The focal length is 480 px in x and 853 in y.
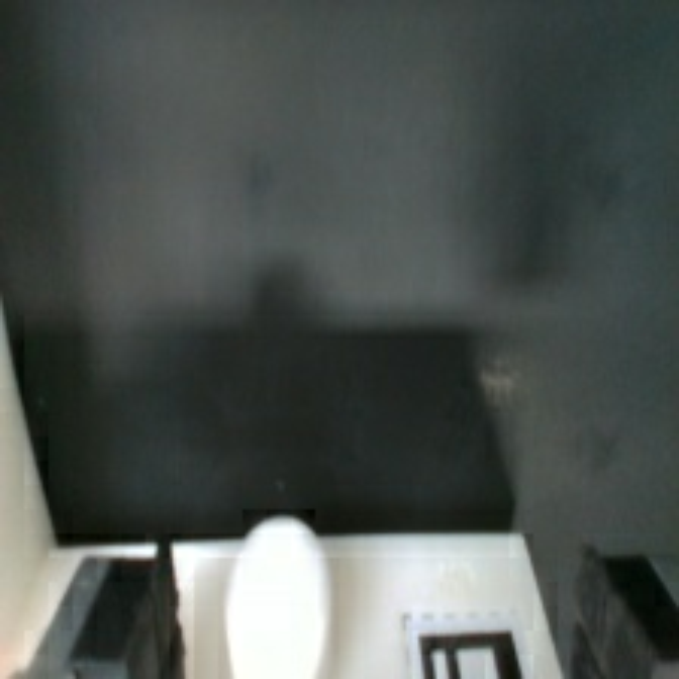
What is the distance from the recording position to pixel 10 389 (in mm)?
99

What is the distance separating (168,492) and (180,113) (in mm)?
51

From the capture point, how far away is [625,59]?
0.280 feet

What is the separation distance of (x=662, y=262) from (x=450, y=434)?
0.047 m

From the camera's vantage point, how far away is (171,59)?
0.082 m

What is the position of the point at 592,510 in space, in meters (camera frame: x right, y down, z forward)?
(0.061, 0.024, 0.118)

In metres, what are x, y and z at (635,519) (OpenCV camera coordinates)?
(0.072, 0.026, 0.120)

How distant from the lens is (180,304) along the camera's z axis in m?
0.097

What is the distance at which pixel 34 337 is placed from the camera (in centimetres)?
9.8

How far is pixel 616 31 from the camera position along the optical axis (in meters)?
0.084

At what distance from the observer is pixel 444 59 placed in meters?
0.084

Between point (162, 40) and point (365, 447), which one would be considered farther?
point (365, 447)

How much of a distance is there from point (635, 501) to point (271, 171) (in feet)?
0.322

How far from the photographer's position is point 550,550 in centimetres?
12.2

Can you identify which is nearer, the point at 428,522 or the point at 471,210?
the point at 471,210

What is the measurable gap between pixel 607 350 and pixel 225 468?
0.281ft

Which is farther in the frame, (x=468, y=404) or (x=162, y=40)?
(x=468, y=404)

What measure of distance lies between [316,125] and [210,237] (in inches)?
0.95

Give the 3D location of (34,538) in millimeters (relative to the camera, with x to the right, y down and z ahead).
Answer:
(-65, 24, 101)

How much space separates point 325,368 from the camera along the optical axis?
0.336ft

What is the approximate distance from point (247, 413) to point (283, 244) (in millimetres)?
25
